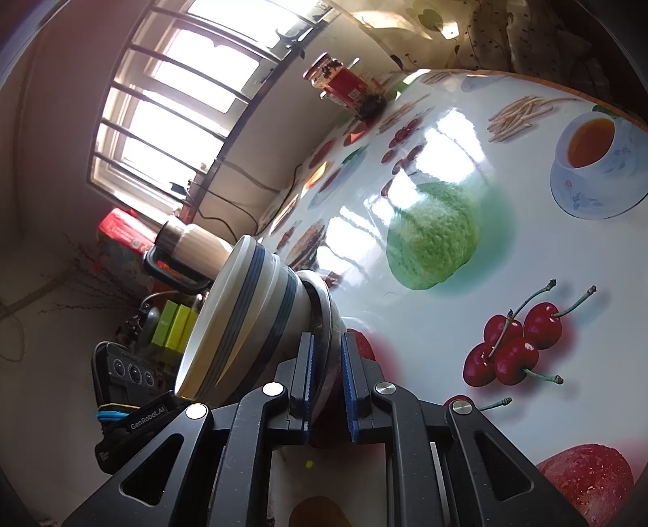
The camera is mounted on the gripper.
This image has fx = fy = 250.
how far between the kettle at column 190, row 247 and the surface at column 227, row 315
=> I get 53.2 cm.
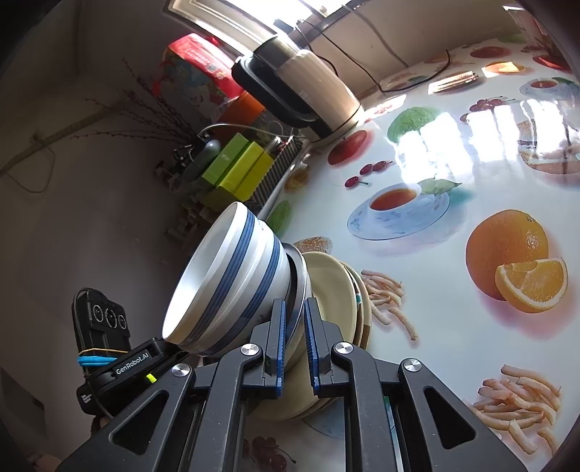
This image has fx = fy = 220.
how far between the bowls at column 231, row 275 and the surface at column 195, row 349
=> I get 5.4 cm.
